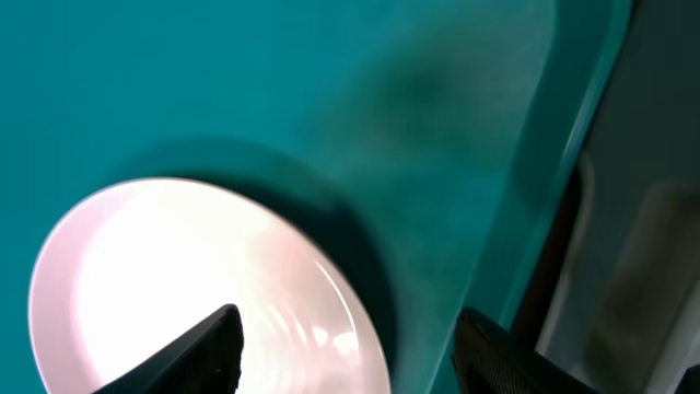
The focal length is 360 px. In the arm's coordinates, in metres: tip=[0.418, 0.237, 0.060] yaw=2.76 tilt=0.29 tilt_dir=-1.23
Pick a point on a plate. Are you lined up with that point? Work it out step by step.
Plate: pixel (166, 250)
Where the gripper would land: (375, 245)
Offset right in the picture ≈ -0.100 m
Offset up in the picture ≈ -0.009 m
Picture right, in the arm's axes = (cos(yaw), sin(yaw)) = (cos(2.76), sin(2.76)) = (-0.928, 0.372)
Picture up, in the arm's axes = (-sin(yaw), cos(yaw)) = (-0.372, -0.928)
Move = offset right × picture right + offset up × picture up = -0.100 × (-0.928, 0.372) + (-0.009) × (-0.372, -0.928) = (0.096, -0.029) m
New position = tip + move = (0.418, 0.237) + (0.096, -0.029) = (0.514, 0.208) m
Distance to move = √(0.096² + (-0.029)²) = 0.100 m
Lined up (within 0.02 m)? 0.100 ≥ 0.02, so no
